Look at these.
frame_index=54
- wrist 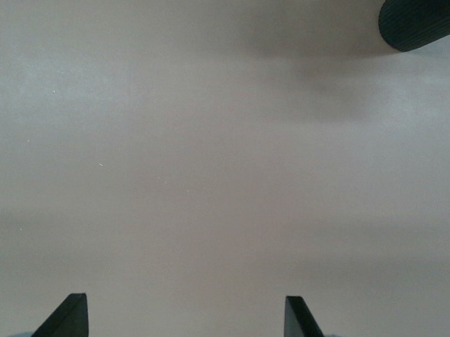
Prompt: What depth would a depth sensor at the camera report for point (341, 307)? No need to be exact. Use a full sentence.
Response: The depth at point (341, 307) is 60 centimetres.

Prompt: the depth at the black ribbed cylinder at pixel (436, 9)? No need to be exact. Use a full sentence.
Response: From the lens, the black ribbed cylinder at pixel (436, 9) is about 42 centimetres away.

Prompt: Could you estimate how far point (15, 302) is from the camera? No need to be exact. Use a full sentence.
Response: Looking through the camera, point (15, 302) is about 59 centimetres away.

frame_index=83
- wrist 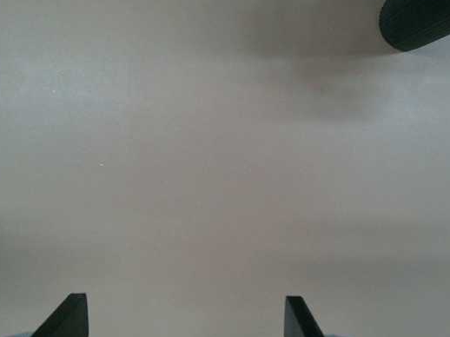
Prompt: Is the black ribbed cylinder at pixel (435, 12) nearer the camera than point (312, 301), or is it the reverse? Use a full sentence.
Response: From the camera's viewpoint, the closer of the black ribbed cylinder at pixel (435, 12) and point (312, 301) is the black ribbed cylinder at pixel (435, 12).

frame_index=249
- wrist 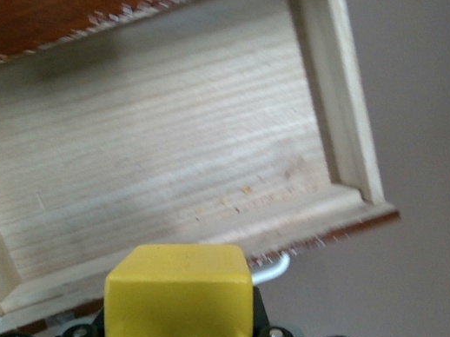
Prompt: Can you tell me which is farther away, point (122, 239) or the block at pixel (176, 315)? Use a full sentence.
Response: Between the block at pixel (176, 315) and point (122, 239), the one that lies farther from the camera is point (122, 239).

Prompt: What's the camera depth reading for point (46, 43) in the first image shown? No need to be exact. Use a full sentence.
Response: Seen from the camera, point (46, 43) in the first image shown lies at a depth of 55 centimetres.

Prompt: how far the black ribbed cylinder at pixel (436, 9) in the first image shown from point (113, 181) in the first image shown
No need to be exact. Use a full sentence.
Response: The distance separating the black ribbed cylinder at pixel (436, 9) in the first image shown and point (113, 181) in the first image shown is roughly 52 centimetres.

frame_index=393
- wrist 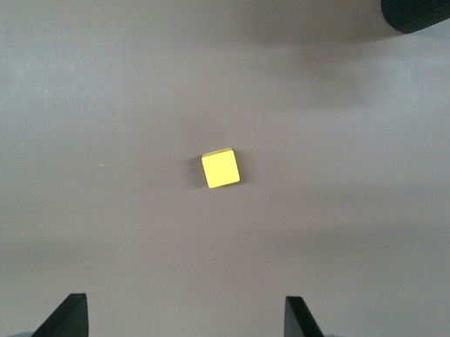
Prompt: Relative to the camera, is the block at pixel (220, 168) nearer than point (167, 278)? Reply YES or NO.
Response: YES

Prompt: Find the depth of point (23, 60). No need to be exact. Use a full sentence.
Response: The depth of point (23, 60) is 52 centimetres.

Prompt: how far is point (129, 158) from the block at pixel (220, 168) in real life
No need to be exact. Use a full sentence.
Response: Measured in 3D, the distance from the block at pixel (220, 168) to point (129, 158) is 16 centimetres.

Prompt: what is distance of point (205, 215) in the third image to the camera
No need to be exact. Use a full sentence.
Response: From where the picture was taken, point (205, 215) in the third image is about 30 centimetres away.

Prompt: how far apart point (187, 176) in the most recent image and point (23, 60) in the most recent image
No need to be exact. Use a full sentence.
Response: Taking depth into account, point (187, 176) in the most recent image and point (23, 60) in the most recent image are 32 centimetres apart.

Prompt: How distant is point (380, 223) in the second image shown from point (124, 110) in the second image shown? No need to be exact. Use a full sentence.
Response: The real-world distance between point (124, 110) in the second image shown and point (380, 223) in the second image shown is approximately 48 centimetres.

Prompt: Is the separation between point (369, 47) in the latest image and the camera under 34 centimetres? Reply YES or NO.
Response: NO

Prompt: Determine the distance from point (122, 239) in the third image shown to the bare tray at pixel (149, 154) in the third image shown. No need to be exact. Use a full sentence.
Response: Between point (122, 239) in the third image shown and the bare tray at pixel (149, 154) in the third image shown, the distance is 8 centimetres.

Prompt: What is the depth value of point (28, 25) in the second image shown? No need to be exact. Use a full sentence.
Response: From where the picture was taken, point (28, 25) in the second image shown is about 54 centimetres away.

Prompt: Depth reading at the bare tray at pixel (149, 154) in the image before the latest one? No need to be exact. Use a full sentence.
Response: From where the picture was taken, the bare tray at pixel (149, 154) in the image before the latest one is about 29 centimetres away.

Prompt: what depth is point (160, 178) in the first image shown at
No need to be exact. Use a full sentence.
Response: Seen from the camera, point (160, 178) in the first image shown lies at a depth of 57 centimetres.

